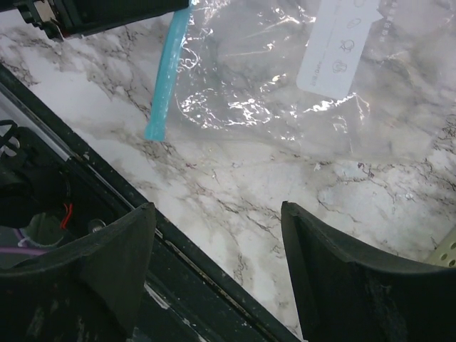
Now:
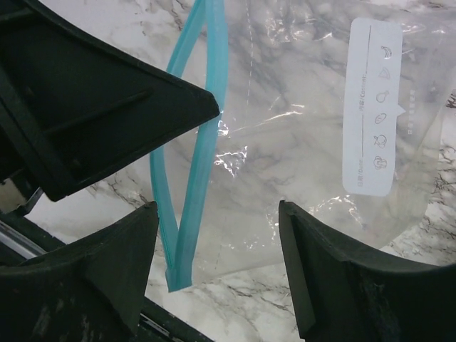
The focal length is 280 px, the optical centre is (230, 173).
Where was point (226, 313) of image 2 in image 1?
[213, 224]
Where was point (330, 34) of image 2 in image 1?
out of view
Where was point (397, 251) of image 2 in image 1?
[389, 194]
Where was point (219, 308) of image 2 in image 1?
[207, 218]
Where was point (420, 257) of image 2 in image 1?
[413, 203]
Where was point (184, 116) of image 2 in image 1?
moved
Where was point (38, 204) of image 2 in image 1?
[64, 102]
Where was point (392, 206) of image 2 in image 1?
[394, 147]
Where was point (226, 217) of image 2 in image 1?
[226, 134]
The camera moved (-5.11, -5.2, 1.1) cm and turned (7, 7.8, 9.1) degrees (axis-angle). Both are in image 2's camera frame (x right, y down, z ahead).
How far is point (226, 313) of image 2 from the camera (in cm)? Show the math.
Match in image 1: (213, 224)
Lens distortion: small
With the camera's turn undone = (213, 224) rotated by (-7, -7.8, -9.1) degrees = (185, 267)
Shift in y = 267 - 313 = -46 px
Pixels from centre = 267 - 173 = 94 px
Depth = (focal length × move down - pixels from centre × move ahead) / shift = (280 × (-5.2) - 94 × 1.1) / (-46) = (-1456 - 103.4) / (-46) = -1559.4 / (-46) = 33.9 cm
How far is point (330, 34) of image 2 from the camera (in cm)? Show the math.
Match in image 1: out of view, so can't triangulate
Depth ≈ 31.6 cm
